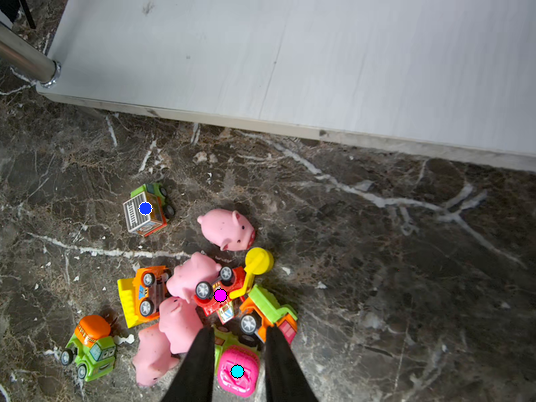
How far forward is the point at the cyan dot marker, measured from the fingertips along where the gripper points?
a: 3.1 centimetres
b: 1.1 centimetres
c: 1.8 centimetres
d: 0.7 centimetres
a
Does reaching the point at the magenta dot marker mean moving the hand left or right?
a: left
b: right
a
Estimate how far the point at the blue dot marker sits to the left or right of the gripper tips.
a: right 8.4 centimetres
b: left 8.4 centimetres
b
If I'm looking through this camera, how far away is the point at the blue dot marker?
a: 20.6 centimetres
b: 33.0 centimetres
a
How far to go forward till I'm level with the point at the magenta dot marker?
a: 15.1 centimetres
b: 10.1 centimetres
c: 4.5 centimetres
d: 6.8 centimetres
d
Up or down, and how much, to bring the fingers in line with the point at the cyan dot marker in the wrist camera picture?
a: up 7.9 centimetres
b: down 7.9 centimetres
b
